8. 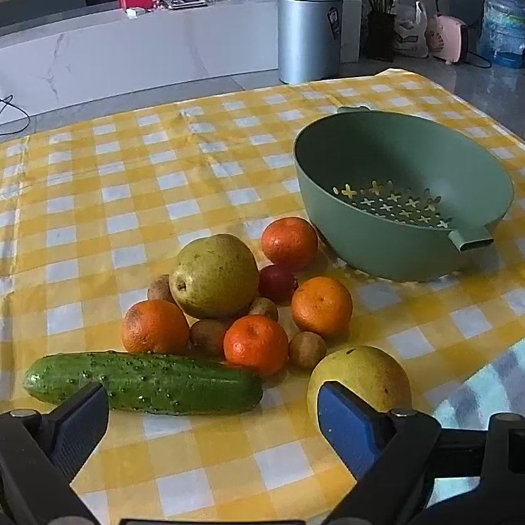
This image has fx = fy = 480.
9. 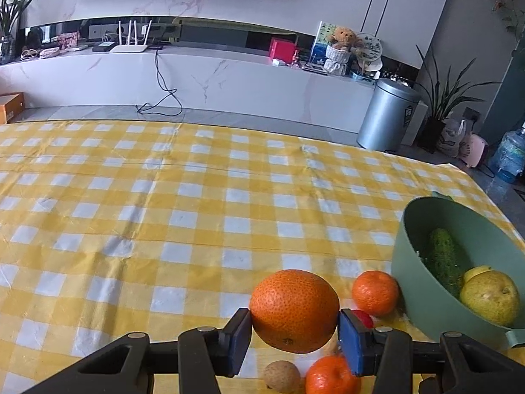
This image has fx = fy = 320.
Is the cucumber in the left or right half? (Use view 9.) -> Right
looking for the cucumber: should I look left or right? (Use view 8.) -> Left
